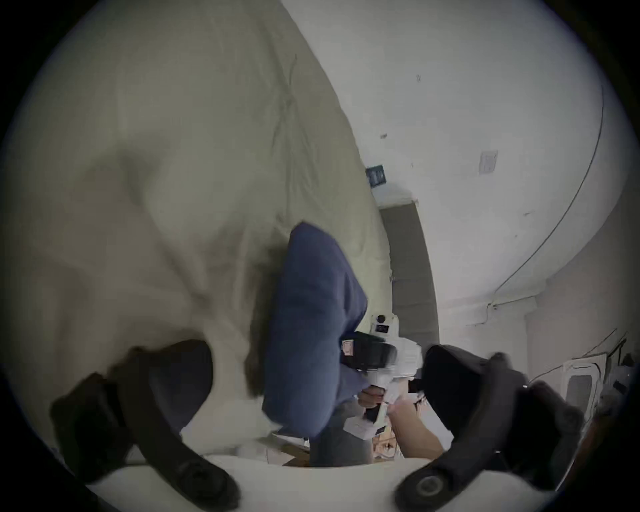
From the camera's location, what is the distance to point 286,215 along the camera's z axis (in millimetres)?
181

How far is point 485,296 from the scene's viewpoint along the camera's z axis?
3775 mm

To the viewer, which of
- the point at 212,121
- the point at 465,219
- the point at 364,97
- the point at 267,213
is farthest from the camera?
the point at 465,219

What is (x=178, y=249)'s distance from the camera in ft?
0.262

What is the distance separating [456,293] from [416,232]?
3.366 m

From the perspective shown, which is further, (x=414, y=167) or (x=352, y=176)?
(x=414, y=167)

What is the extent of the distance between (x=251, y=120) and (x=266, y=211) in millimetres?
88

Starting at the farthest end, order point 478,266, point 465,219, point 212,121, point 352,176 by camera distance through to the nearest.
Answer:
point 478,266, point 465,219, point 352,176, point 212,121

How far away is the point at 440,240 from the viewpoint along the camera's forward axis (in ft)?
6.107

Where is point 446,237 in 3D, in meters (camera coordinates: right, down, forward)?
(1.398, -0.211, 1.796)

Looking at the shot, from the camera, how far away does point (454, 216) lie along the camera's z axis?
1.485m

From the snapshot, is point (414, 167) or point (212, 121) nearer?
point (212, 121)

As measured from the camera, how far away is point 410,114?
2.615 ft

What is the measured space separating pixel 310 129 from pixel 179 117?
0.243 meters

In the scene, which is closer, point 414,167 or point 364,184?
point 364,184

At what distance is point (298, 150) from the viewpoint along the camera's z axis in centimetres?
21.8

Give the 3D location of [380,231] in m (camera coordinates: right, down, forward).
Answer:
(0.355, -0.153, 1.083)

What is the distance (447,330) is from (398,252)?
4958mm

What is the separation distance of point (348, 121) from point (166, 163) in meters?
1.080

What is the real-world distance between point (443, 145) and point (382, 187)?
22.23 inches

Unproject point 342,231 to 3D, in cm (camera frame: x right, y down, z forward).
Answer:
(4.3, -4.8, 35.9)

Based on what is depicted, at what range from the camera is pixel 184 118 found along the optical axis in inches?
2.97

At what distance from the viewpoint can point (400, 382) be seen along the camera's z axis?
0.266 meters
